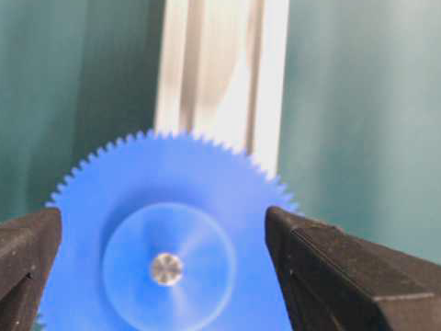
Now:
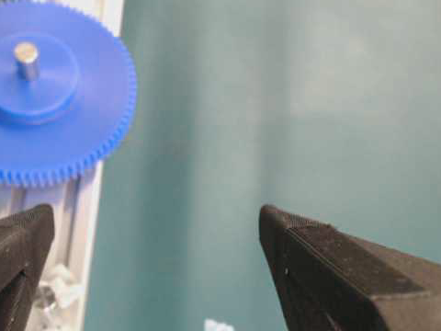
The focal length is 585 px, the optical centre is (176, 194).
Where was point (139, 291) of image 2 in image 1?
out of view
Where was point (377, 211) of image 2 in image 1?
out of view
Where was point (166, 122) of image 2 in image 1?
hidden
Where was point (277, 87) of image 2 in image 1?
out of view
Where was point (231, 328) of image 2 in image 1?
out of view
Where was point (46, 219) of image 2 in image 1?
on the gripper
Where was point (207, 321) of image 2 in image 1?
out of view
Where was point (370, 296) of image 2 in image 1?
on the gripper
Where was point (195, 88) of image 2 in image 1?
[378, 183]
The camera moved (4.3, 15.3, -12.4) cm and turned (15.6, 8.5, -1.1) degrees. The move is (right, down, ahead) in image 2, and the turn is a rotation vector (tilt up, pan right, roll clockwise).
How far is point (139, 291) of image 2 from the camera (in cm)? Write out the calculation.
In image 1: out of view, so can't triangulate
Depth by eye ≈ 34.6 cm
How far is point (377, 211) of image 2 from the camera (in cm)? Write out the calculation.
In image 1: out of view, so can't triangulate
Depth by eye ≈ 39.1 cm
